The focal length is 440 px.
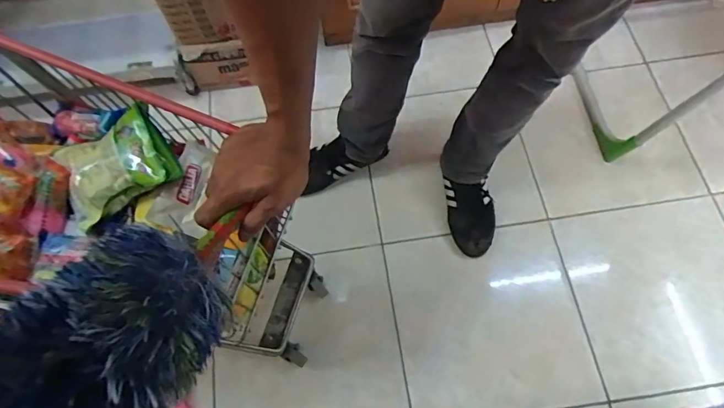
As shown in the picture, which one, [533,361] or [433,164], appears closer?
[533,361]

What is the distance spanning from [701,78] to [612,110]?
0.281 meters

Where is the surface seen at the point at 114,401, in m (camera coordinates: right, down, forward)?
(-0.172, 0.137, 0.307)

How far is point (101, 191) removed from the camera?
53.0cm

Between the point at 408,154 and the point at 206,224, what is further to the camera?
the point at 408,154

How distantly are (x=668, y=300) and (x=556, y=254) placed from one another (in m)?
0.248

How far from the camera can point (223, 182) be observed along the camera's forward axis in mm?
435

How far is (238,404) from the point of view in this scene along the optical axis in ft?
2.914

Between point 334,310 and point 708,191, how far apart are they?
3.004 feet

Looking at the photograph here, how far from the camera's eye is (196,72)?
1133 mm

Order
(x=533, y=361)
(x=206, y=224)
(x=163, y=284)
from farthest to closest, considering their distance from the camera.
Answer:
(x=533, y=361) > (x=206, y=224) > (x=163, y=284)

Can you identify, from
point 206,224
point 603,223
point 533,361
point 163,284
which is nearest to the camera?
point 163,284

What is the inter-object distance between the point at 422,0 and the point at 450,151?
1.323ft

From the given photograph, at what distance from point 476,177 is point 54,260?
0.776 m

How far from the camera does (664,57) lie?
1202 millimetres

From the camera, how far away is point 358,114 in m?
0.930

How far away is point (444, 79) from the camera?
1176mm

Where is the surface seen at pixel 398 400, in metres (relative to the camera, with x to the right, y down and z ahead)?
(0.076, 0.408, 0.918)

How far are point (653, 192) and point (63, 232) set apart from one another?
46.75 inches

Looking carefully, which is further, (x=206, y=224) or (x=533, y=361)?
(x=533, y=361)

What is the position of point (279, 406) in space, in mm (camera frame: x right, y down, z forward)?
(-167, 410, 894)

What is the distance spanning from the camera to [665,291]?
0.971 meters

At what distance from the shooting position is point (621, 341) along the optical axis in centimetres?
92.7
